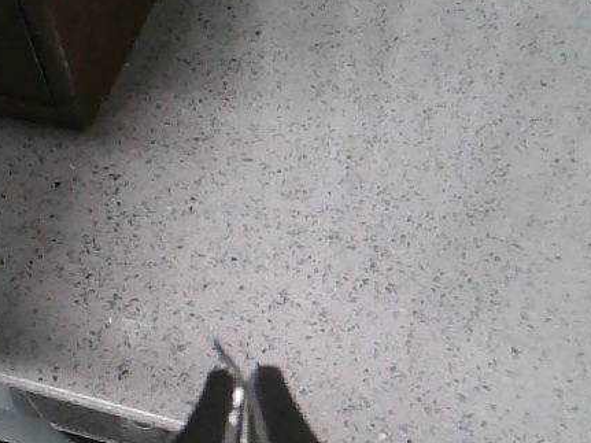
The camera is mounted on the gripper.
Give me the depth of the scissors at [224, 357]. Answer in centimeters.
Estimated at 24.9 cm.
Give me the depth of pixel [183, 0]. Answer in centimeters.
Estimated at 37.8 cm.
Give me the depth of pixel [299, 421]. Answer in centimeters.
Estimated at 9.4 cm.
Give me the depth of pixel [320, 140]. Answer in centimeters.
Estimated at 32.1 cm.
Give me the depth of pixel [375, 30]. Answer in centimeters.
Estimated at 36.8 cm.
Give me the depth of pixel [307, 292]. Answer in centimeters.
Estimated at 27.4 cm.
